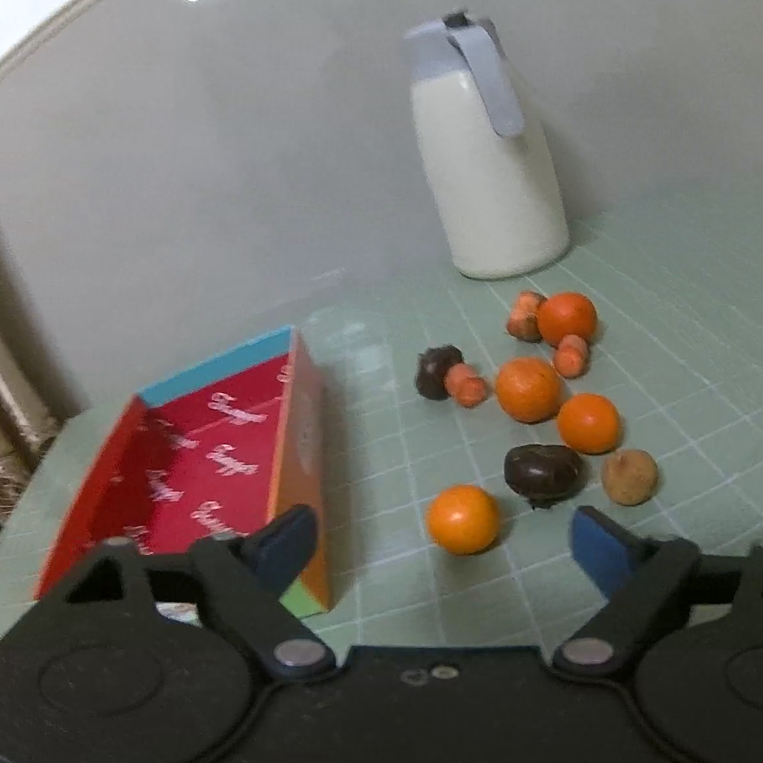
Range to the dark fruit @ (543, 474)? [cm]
That's 21.7 centimeters.
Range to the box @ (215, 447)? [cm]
That's 36.2 centimeters.
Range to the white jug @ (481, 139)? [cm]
That's 39.0 centimeters.
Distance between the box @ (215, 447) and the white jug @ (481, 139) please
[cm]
Approximately 34.6 centimeters.
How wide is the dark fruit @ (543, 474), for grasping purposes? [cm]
Best guess: 3.7 centimeters.
